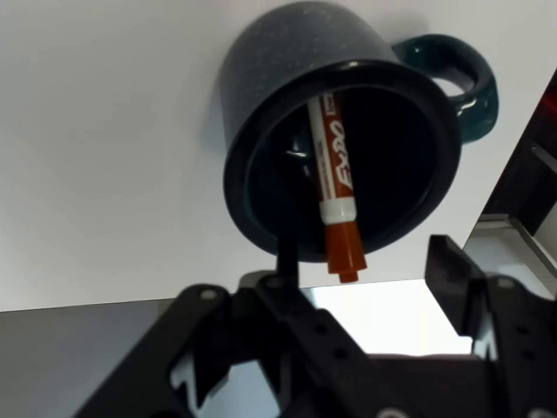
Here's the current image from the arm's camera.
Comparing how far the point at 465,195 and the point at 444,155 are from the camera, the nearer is the point at 444,155.
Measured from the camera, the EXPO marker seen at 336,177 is 0.188 metres away.
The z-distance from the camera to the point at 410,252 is 0.344 metres.
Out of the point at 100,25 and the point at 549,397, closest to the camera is the point at 549,397.
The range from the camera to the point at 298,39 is 0.166 metres.
